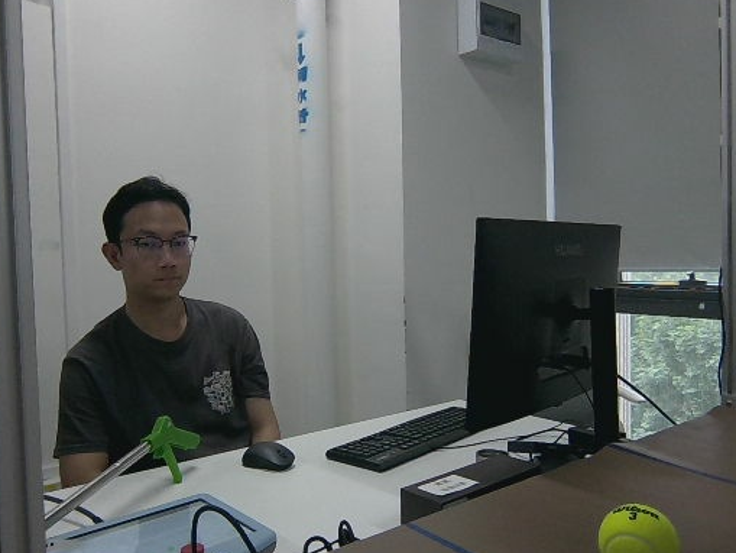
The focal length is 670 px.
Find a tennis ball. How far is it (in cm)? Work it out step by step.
Position in the image: (636, 539)
Endpoints: (599, 542), (678, 542)
Size in pixels = 678 - 599 = 79 px
Real size ~ 6.7 cm
Depth = focal length * real size / size in pixels = 670 * 6.7 / 79 = 56.8 cm
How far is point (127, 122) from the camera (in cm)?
239.5
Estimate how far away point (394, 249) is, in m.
2.41
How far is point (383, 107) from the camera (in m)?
2.42
